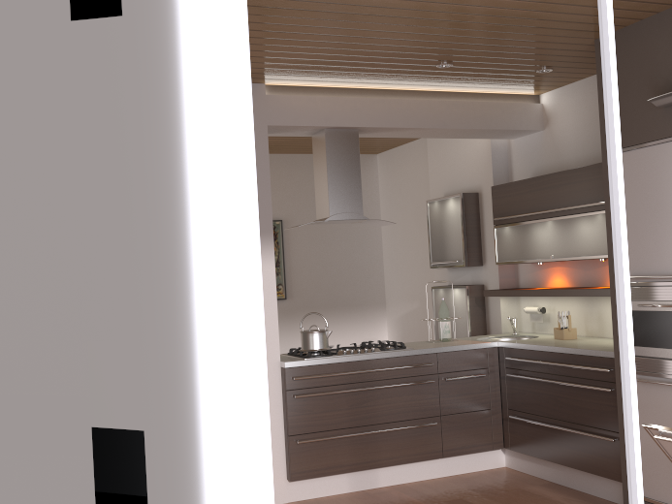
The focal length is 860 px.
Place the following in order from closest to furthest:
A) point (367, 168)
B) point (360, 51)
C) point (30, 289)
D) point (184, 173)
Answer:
point (30, 289), point (184, 173), point (360, 51), point (367, 168)

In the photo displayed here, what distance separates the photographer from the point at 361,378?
5.64 metres

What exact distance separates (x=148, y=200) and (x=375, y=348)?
408 cm

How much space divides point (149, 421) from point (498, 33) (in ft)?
11.5

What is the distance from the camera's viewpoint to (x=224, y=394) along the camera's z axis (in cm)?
187

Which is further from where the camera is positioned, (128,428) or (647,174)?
(647,174)

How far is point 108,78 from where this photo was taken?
1809mm

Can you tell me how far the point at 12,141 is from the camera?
1.73 metres

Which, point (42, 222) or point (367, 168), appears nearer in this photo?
point (42, 222)

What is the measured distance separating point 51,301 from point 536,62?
168 inches

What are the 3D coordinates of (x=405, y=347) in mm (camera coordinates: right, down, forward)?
(479, 655, 5878)

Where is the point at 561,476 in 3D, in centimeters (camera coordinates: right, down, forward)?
(146, 145, 550)

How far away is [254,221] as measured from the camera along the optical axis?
1.94m

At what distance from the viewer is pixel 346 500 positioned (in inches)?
215

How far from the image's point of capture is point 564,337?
5863 millimetres

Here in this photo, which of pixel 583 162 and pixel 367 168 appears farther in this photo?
pixel 367 168

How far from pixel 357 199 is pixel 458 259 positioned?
1.49m

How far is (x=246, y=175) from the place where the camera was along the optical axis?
1.94 m

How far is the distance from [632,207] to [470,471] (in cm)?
232

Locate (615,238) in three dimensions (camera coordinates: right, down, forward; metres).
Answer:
(0.78, -0.04, 2.37)

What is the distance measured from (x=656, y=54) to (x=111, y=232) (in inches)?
140

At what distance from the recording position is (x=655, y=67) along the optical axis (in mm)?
4472

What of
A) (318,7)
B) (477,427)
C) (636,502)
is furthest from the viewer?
(477,427)
